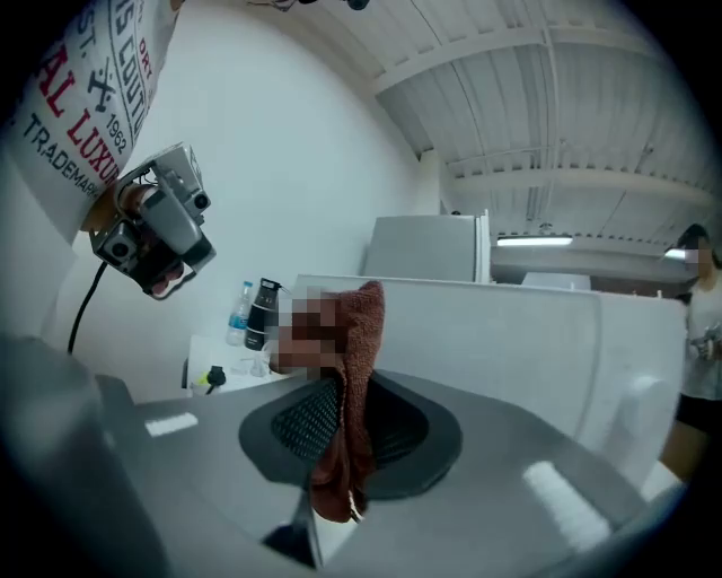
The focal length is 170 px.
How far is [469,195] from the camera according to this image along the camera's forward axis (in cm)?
209.5

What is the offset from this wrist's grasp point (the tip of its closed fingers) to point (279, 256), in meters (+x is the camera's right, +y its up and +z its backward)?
(-0.317, 0.169, -0.543)

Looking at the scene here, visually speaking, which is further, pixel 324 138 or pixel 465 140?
pixel 465 140

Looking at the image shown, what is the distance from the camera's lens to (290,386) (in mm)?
74

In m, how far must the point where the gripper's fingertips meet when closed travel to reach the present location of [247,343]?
0.58

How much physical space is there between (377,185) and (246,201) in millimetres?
872

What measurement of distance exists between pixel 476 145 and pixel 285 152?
1.97 meters

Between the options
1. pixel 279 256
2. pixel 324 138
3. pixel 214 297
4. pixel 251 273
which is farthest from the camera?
pixel 324 138

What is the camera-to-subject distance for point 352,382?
0.09 meters

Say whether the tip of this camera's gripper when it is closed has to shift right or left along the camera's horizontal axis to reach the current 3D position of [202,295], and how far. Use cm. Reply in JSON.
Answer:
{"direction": "left", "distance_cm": 51.5}

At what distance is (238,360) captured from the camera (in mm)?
406

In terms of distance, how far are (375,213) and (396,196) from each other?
0.36m

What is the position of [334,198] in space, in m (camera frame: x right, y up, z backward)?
(-0.129, 0.460, -0.835)

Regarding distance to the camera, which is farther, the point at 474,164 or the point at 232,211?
the point at 474,164

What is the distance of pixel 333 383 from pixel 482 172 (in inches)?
103.50

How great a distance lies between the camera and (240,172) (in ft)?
1.64

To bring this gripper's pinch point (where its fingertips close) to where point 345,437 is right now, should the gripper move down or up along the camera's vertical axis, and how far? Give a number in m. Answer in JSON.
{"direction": "down", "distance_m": 0.039}

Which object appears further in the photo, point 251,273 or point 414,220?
point 414,220

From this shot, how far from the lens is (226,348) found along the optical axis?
0.45m

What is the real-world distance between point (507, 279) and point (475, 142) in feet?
9.38

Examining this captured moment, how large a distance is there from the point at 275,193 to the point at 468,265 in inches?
33.37

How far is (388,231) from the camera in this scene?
0.84 m

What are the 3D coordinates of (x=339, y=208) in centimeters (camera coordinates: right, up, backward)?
(-10.7, 41.2, -86.1)

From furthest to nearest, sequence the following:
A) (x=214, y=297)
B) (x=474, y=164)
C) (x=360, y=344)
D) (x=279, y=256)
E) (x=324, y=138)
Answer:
1. (x=474, y=164)
2. (x=324, y=138)
3. (x=279, y=256)
4. (x=214, y=297)
5. (x=360, y=344)

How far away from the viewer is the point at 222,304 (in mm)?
500

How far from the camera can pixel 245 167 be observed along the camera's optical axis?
507 mm

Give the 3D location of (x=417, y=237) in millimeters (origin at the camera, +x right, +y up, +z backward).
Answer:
(278, 226, -764)
